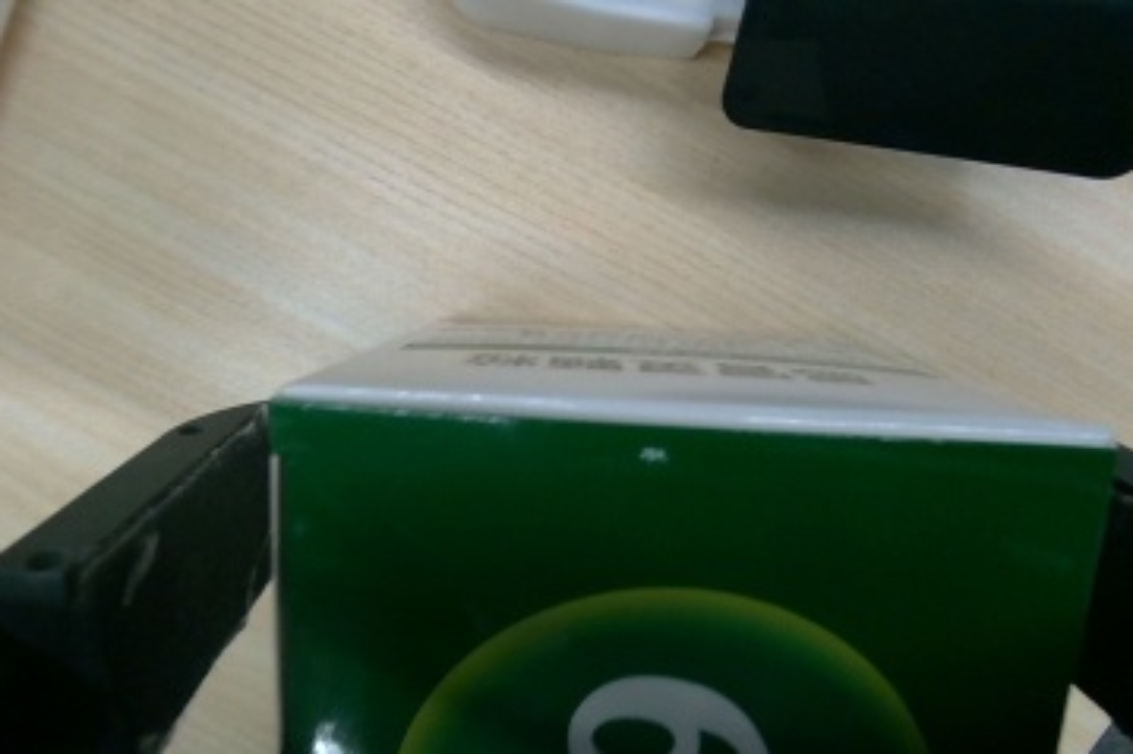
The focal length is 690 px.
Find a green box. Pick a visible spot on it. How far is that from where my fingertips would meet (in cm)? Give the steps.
Where the fingertips would meet: at (608, 418), depth ≈ 11.2 cm
Green box: at (673, 544), depth ≈ 6.1 cm
Ahead = object depth - fingertip depth = 6.1 - 11.2 = -5.1 cm
Right of the fingertips ≈ 0.2 cm
Down from the fingertips ≈ 0.8 cm
Total distance = sqrt(ahead^2 + right^2 + down^2) = sqrt((-5.1)^2 + 0.2^2 + 0.8^2) = 5.2 cm
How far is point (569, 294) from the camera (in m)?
0.13
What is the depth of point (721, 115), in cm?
12.7
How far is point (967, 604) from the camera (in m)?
0.06
